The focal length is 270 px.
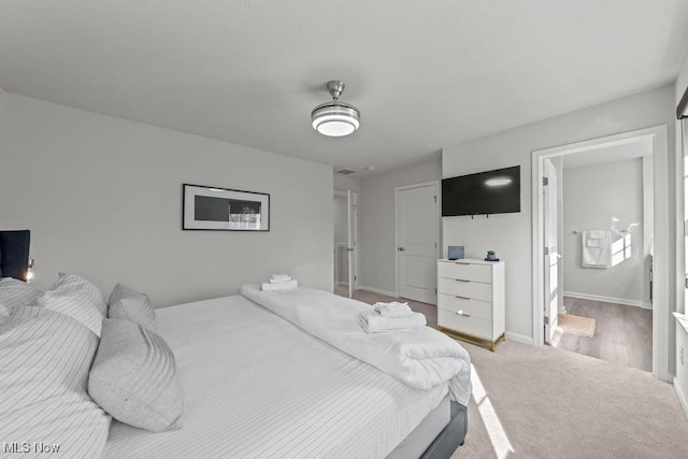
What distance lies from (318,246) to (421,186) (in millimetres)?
2043

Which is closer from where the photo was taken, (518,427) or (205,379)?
(205,379)

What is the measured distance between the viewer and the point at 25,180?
2.32 metres

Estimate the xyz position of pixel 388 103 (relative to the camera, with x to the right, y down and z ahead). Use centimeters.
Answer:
(41, -116, 249)

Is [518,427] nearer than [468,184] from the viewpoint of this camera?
Yes

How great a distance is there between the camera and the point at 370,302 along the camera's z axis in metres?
4.81

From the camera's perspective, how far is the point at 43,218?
238cm

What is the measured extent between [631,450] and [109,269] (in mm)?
4182

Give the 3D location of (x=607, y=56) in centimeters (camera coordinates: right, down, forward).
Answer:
(180, -118, 185)

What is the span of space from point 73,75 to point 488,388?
399 cm

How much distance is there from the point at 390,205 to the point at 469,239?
6.37 feet

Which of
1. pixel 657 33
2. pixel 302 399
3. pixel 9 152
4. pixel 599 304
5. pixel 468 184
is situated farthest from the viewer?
pixel 599 304

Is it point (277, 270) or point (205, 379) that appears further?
point (277, 270)

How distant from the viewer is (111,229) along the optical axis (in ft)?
8.83

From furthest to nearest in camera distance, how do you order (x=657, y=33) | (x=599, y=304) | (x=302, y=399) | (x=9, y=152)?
(x=599, y=304) > (x=9, y=152) > (x=657, y=33) > (x=302, y=399)

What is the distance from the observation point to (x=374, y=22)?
154cm

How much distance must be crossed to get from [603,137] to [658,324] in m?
1.67

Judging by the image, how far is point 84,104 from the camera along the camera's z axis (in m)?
2.47

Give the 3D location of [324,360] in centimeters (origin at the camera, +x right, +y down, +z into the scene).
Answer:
(-10, 64, 132)

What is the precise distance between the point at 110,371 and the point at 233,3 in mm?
1732

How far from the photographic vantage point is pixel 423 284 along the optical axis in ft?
15.4

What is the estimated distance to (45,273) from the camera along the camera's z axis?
2387mm

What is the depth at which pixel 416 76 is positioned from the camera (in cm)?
207
